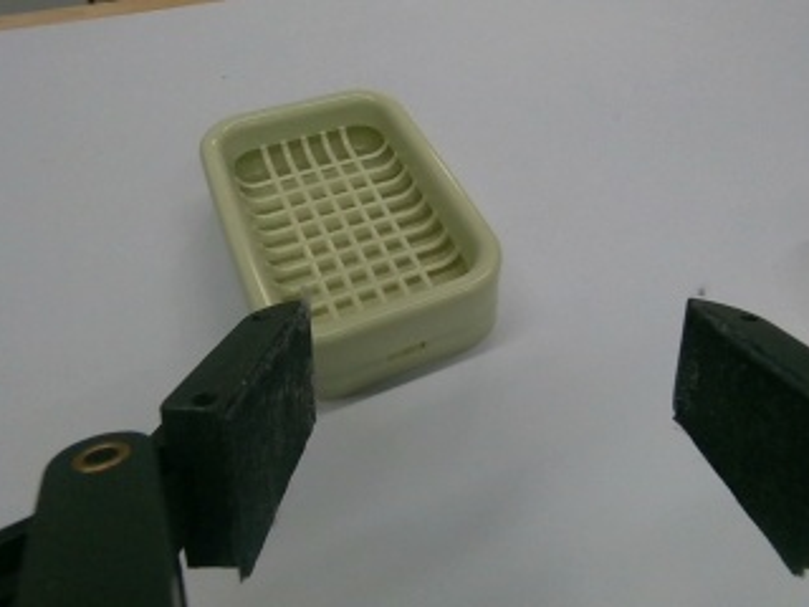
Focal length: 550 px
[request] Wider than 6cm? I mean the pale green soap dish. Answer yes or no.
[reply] Yes
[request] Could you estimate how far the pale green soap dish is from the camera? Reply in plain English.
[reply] The z-distance from the camera to the pale green soap dish is 21.3cm.
